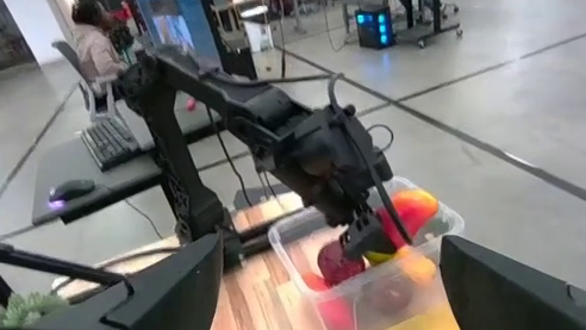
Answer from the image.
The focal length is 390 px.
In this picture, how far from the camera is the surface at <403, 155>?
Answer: Somewhere near 2.656 meters.
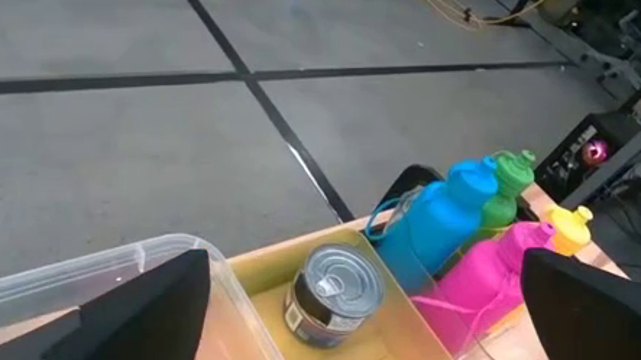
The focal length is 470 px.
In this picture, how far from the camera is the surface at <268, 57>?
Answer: Somewhere near 2.597 meters.
